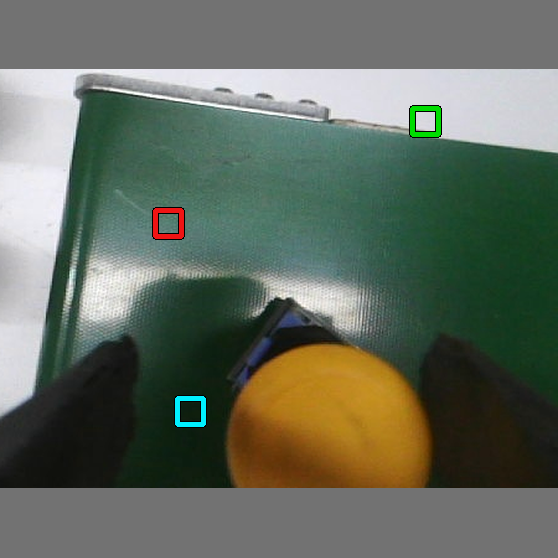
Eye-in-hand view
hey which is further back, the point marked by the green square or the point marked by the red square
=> point marked by the green square
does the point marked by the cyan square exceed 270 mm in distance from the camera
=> No
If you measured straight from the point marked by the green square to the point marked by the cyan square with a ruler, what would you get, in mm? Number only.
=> 165
